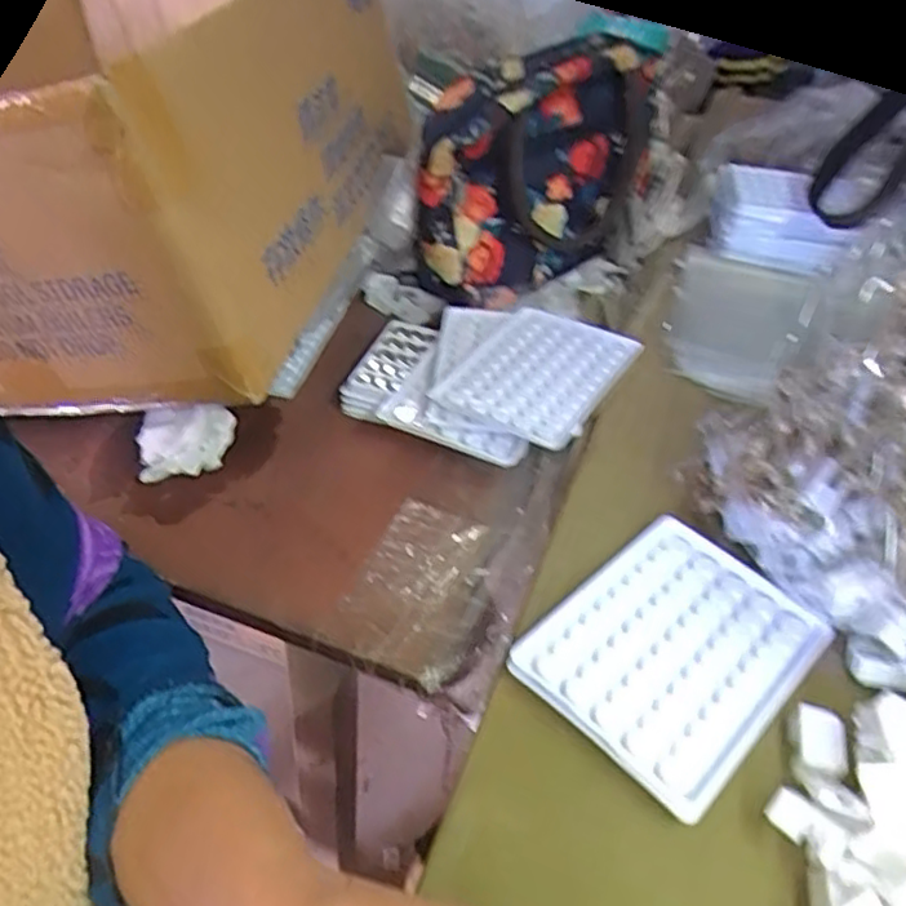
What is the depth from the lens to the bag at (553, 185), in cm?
61.0
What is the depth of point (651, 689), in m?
0.347
